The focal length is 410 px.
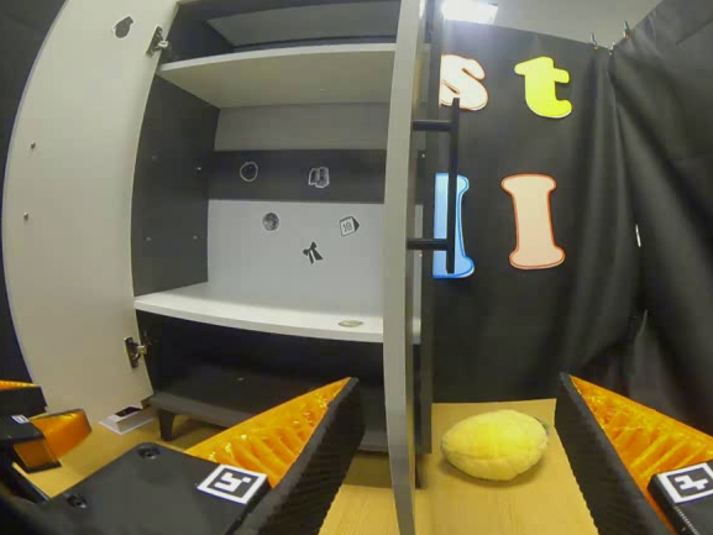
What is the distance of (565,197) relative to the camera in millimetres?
979

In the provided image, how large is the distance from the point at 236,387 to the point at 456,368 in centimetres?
64.3

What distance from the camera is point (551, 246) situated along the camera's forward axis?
3.247 feet

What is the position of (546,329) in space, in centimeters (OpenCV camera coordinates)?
(52.3, 21.3, 101.4)

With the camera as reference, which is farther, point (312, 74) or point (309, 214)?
point (309, 214)

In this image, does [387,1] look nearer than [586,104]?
Yes

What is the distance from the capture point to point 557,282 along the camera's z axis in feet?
3.276

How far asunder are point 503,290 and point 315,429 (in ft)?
3.229

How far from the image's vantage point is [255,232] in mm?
815

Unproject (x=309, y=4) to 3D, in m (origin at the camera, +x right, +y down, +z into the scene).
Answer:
(-0.131, -0.560, 0.610)

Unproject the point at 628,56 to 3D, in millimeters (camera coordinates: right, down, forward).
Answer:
(784, -717, 816)

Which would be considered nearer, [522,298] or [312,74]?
[312,74]

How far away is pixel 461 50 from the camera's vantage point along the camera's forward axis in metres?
0.956

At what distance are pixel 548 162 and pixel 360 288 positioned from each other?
2.177ft

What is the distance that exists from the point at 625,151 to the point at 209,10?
1.179 m

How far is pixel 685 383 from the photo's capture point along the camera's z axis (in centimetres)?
69.5

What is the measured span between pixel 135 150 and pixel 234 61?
9.18 inches

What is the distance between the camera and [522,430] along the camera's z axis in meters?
0.614

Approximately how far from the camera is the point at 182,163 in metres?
0.709

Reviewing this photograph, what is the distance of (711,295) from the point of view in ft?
2.061

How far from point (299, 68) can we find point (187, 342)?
590 millimetres
